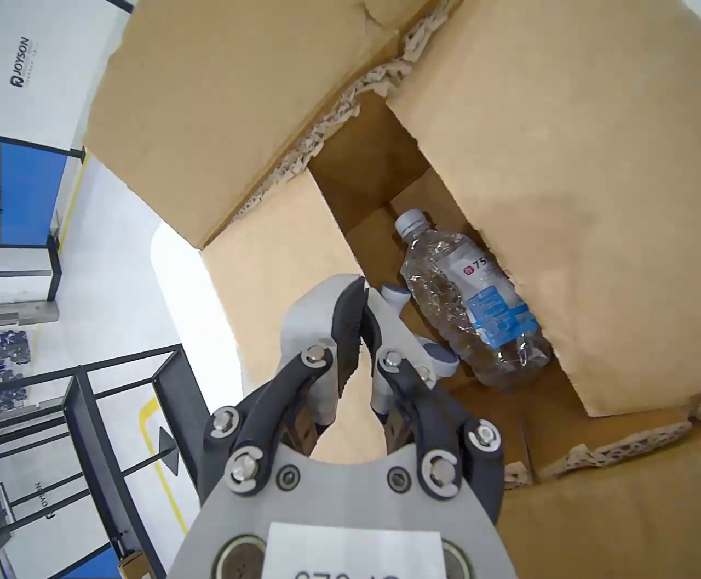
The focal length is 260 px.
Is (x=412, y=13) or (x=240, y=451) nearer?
(x=240, y=451)

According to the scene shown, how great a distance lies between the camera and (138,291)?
6.336 feet

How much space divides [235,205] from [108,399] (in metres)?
3.327

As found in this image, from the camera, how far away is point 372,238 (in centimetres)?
30.8

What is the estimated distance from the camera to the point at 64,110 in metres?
1.966

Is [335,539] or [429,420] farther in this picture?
[429,420]

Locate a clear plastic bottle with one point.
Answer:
[470,308]

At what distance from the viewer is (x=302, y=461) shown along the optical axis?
0.203ft

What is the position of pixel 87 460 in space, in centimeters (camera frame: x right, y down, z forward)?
(-92.2, 60.4, 87.7)

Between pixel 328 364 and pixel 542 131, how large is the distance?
0.157m

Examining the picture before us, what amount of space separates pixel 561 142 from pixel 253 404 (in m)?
0.181

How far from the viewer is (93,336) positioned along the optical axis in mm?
2497

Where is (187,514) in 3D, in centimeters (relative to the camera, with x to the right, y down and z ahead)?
(-112.9, 161.8, 182.5)

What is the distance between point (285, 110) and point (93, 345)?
3.451 meters

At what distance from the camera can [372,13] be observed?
128 millimetres

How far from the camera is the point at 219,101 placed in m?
0.157

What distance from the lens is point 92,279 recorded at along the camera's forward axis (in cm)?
241.6

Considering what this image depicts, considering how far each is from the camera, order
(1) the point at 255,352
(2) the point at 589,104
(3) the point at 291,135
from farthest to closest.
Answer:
(1) the point at 255,352, (3) the point at 291,135, (2) the point at 589,104
